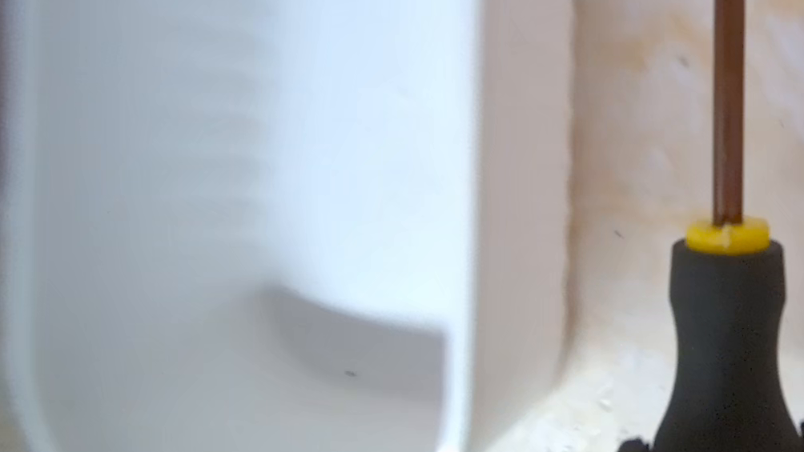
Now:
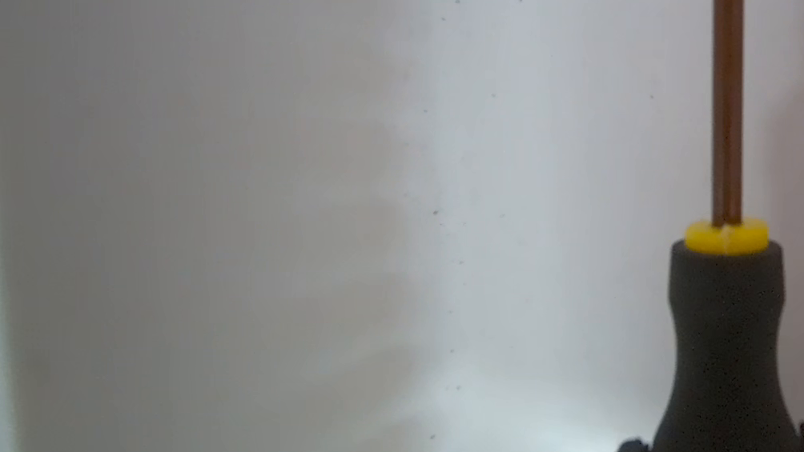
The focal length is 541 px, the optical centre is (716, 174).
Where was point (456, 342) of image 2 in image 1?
[275, 169]
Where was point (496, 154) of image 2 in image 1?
[301, 64]
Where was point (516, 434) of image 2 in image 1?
[299, 225]
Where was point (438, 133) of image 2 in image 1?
[275, 51]
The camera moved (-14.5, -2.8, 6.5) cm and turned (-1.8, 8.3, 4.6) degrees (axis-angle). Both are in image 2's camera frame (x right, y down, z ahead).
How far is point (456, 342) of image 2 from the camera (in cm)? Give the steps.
Same point in image 1: (275, 169)
Lens distortion: small, but non-square pixels can throw off triangulation
Depth ≈ 12.1 cm
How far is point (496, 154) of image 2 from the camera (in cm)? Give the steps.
Same point in image 1: (301, 64)
Lens distortion: small
With the camera's turn undone = (301, 64) rotated by (1.8, -8.3, -4.6) degrees = (146, 72)
Disparity in x = 146 - 496 = -350 px
Pixels from centre = 146 - 716 = -570 px
Depth = (focal length * move right - pixels from centre * move ahead) / disparity = (541 * (-14.5) - (-570) * 6.5) / (-350) = (-7844.5 - (-3705)) / (-350) = -4139.5 / (-350) = 11.8 cm
